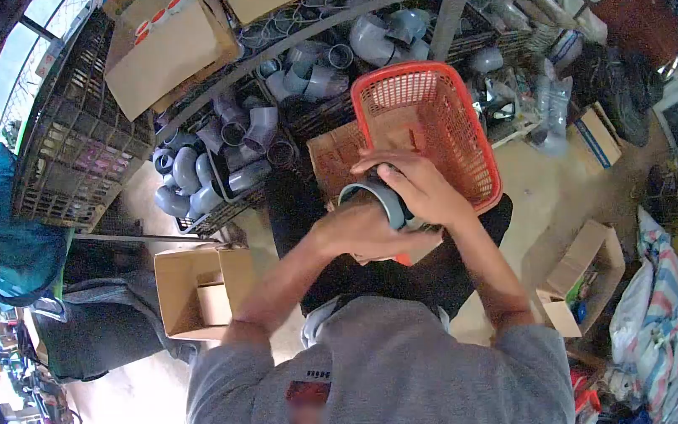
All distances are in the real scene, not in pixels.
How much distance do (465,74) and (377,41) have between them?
41.6cm

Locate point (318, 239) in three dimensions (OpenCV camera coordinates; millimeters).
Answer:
(-28, 37, 348)

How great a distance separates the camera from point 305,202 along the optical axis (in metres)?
0.947

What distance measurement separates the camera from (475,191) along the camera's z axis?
68.8 centimetres

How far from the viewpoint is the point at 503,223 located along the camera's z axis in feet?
1.993

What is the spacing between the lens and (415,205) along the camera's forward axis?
32.6 centimetres

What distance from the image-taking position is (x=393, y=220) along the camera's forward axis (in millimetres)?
334

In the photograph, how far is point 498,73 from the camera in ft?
2.939

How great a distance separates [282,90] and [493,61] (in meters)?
0.941

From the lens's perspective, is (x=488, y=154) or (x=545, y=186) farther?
(x=545, y=186)

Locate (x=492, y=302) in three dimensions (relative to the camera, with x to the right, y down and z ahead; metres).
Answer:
(0.253, 0.150, 0.355)

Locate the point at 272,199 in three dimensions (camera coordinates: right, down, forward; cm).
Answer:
(-24.6, -4.8, 93.5)

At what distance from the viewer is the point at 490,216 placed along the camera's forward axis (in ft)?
1.977

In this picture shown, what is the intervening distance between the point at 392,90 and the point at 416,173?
1.792ft

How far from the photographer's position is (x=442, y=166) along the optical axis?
818 mm

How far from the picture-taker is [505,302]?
0.343m

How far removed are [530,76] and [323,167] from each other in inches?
43.96

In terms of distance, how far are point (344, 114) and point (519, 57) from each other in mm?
959

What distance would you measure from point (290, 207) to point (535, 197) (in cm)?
112.1
